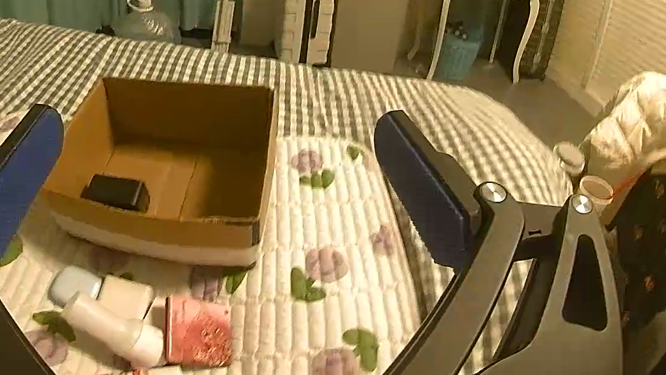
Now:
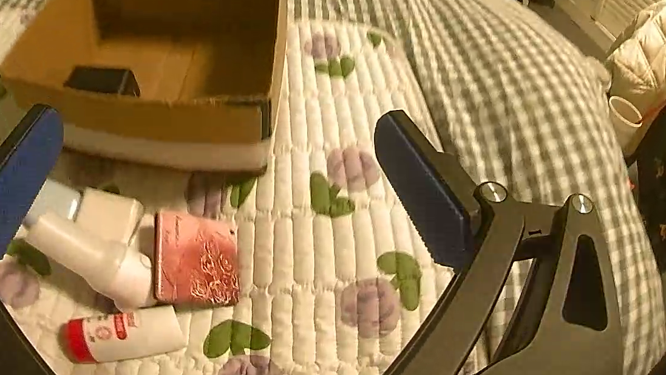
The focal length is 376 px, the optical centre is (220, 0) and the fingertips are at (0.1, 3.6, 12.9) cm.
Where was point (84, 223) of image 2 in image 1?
[106, 302]
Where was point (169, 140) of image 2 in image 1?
[175, 244]
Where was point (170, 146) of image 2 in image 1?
[176, 248]
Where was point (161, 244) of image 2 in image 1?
[171, 320]
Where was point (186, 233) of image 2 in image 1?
[190, 313]
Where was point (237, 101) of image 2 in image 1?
[233, 221]
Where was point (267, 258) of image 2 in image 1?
[254, 332]
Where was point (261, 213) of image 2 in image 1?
[250, 298]
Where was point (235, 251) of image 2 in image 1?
[228, 326]
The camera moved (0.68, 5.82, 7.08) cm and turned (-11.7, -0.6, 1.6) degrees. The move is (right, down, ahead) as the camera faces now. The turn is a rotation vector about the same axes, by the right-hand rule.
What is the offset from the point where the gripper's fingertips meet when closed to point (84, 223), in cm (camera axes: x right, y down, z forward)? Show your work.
In image 1: (106, 302)
Lens distortion: too large to triangulate
Depth ≈ 24.0 cm
Right of the camera ≈ -10.5 cm
Down from the camera ≈ 17.3 cm
Offset = (right, down, depth) − fingertips = (-10.5, 17.3, 24.0) − (0.1, 3.6, 12.9) = (-10.6, 13.7, 11.1) cm
If I closed now, would that point be between the fingertips? no
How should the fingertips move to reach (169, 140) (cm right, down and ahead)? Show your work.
In image 1: (175, 244)
Lens distortion: too large to triangulate
Depth ≈ 25.5 cm
Right of the camera ≈ -3.7 cm
Down from the camera ≈ 10.1 cm
Offset = (right, down, depth) − fingertips = (-3.7, 10.1, 25.5) − (0.1, 3.6, 12.9) = (-3.8, 6.5, 12.6) cm
If I closed now, would that point be between the fingertips? no
